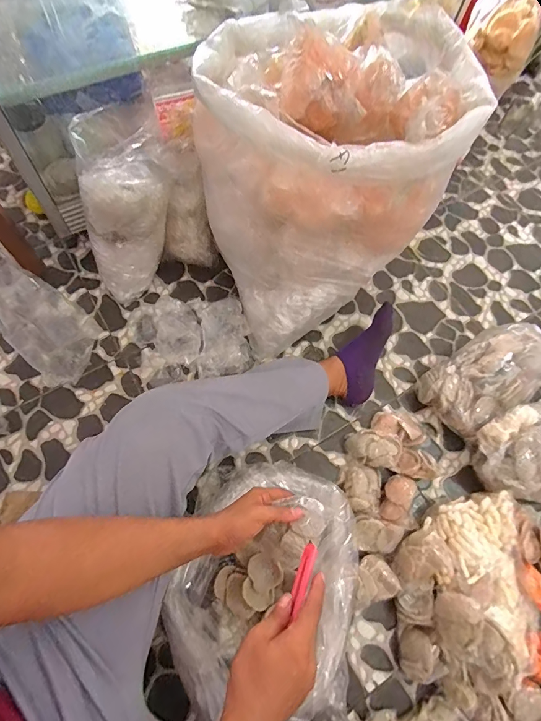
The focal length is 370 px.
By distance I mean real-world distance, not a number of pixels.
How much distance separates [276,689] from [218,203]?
0.745m

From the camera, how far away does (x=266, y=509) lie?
489 mm

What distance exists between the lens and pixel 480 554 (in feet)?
2.158

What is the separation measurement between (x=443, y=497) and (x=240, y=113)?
31.19 inches

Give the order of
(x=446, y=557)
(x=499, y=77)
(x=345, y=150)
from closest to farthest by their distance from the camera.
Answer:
(x=345, y=150) → (x=446, y=557) → (x=499, y=77)

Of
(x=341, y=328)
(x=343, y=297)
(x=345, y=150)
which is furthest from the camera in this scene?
(x=341, y=328)

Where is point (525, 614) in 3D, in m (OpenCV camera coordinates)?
(0.455, 0.455, 0.663)

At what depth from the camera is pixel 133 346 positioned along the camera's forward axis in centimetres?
84.7

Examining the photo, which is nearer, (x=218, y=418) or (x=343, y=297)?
(x=218, y=418)

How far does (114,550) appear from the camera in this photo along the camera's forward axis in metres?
0.395

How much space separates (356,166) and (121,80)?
535 millimetres

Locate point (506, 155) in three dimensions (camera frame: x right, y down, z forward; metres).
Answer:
(0.746, -0.650, 1.218)

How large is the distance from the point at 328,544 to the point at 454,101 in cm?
75.1

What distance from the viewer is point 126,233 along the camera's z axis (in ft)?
2.461

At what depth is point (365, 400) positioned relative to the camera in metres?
0.818

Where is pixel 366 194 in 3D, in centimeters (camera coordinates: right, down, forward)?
(15.3, -26.7, 60.7)

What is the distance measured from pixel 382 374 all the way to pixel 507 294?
0.433 meters

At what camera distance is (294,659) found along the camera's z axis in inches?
14.43

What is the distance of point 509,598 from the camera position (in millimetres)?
667

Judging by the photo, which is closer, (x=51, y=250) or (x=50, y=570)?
(x=50, y=570)

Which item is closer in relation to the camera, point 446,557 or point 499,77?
point 446,557

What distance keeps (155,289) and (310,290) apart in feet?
1.320

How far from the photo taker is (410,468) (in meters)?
0.744
